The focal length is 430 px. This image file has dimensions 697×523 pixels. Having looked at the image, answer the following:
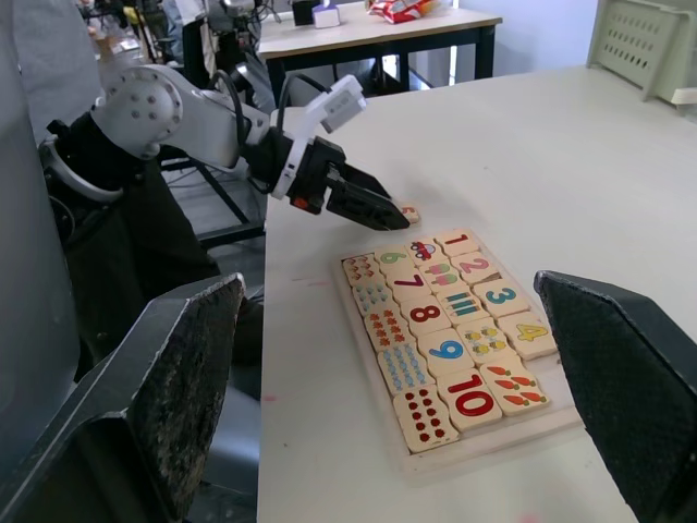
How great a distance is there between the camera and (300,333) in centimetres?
31.0

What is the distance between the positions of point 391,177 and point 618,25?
49.1 cm

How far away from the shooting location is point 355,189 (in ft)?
1.221

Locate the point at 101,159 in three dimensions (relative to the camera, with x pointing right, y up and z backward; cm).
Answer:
(-20.3, 8.1, -34.4)

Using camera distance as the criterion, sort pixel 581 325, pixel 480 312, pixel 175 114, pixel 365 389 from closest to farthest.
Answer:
1. pixel 581 325
2. pixel 365 389
3. pixel 480 312
4. pixel 175 114

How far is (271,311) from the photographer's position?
33.5 cm

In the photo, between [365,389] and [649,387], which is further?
[365,389]

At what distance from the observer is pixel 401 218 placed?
0.392 m

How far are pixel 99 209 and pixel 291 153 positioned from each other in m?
0.173

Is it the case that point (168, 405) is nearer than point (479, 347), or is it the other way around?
point (168, 405)

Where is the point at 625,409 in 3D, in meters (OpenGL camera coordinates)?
(0.047, -0.026, -0.071)

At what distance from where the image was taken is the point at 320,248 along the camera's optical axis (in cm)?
39.5

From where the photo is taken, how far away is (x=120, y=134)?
33.7 cm

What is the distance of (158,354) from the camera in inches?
2.46

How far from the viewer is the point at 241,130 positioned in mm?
350

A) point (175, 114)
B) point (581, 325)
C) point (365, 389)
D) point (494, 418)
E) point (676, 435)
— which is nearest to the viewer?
point (676, 435)

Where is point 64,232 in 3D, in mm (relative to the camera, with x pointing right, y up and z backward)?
(-234, 21, -345)

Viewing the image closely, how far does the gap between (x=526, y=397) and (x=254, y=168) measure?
276mm

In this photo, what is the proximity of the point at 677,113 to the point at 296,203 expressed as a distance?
0.512 m

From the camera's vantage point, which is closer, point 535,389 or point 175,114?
point 535,389

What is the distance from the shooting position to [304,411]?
0.839 feet

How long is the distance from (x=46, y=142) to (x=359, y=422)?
1.072ft

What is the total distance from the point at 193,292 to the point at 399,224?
327 millimetres
